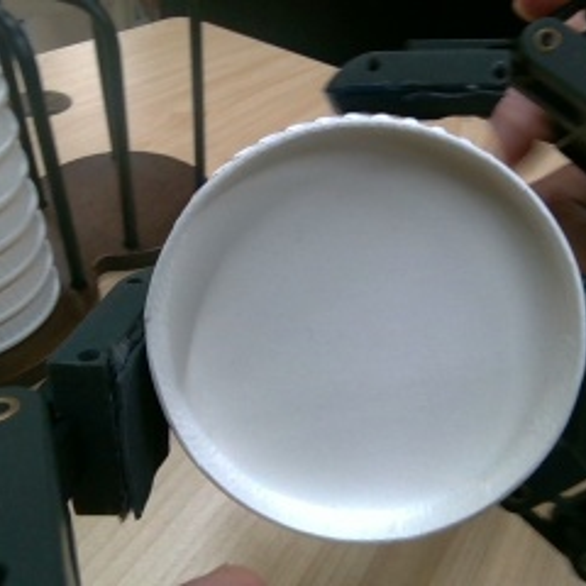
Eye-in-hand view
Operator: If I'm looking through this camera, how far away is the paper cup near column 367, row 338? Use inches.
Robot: Roughly 3.2 inches
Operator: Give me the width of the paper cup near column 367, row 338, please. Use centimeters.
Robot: Roughly 6.3 centimeters
